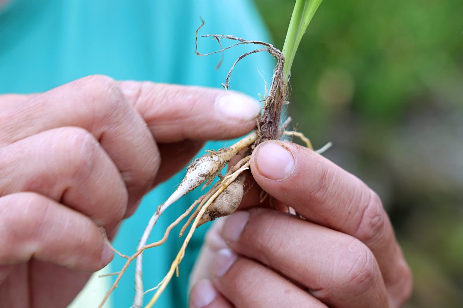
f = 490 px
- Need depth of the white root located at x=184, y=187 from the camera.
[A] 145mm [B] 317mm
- A
